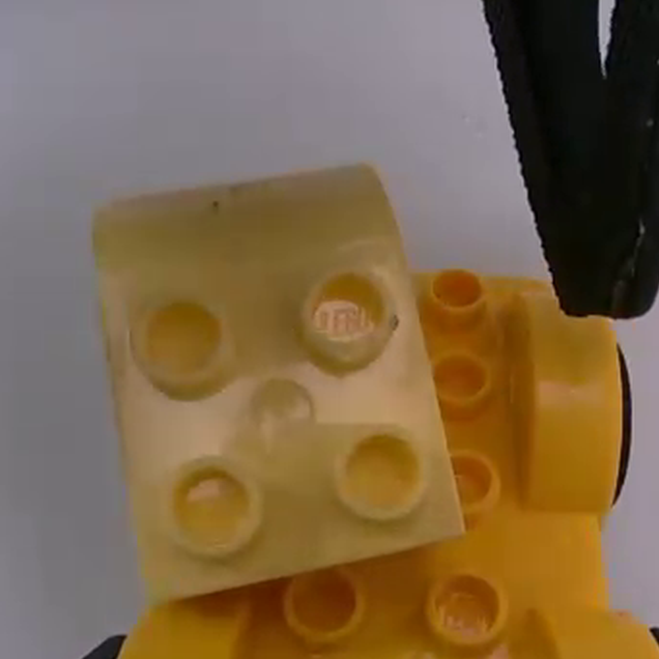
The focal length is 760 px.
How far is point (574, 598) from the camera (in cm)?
8.9
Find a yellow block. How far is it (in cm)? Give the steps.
Pixel: (279, 420)
Endpoints: (230, 187), (306, 568)
Span in the image = sqrt((306 - 230)**2 + (568 - 187)**2) = 389 px
Real span ~ 4.1 cm
Distance = focal length * real span / span in the image = 760 * 4.1 / 389 = 8.0 cm
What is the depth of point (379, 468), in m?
0.077
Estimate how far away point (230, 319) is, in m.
0.077
